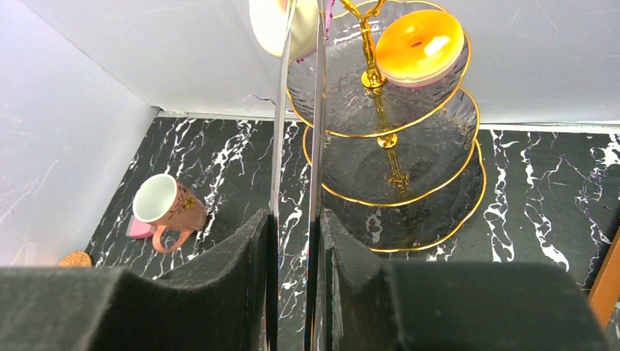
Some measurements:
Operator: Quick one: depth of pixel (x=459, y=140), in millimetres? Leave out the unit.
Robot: 331
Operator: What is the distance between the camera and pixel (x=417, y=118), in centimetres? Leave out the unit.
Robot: 25.1
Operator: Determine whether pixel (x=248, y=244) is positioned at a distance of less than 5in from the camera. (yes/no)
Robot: yes
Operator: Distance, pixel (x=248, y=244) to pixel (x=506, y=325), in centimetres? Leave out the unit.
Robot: 7.9
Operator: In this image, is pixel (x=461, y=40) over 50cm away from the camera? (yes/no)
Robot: no
